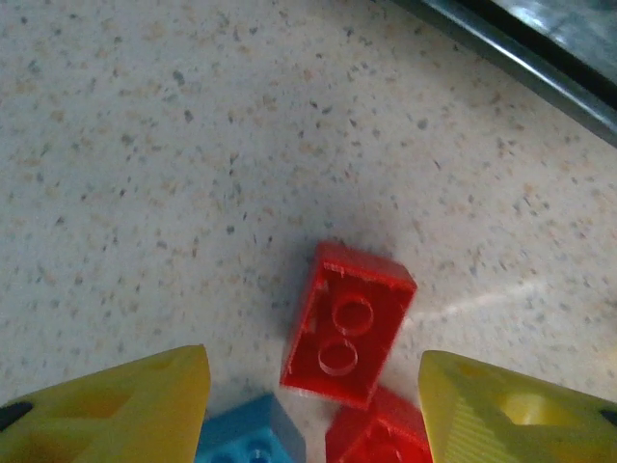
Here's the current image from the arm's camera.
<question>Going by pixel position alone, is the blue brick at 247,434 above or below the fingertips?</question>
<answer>Below.</answer>
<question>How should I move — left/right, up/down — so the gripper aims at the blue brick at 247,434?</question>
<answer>Left 0.024 m and down 0.057 m.</answer>
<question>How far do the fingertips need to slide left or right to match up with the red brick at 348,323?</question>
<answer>Right 0.011 m.</answer>
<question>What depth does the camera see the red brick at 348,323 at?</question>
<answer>About 0.120 m.</answer>
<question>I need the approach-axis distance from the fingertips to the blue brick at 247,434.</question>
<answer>About 0.021 m.</answer>
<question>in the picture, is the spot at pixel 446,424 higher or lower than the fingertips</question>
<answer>Lower.</answer>
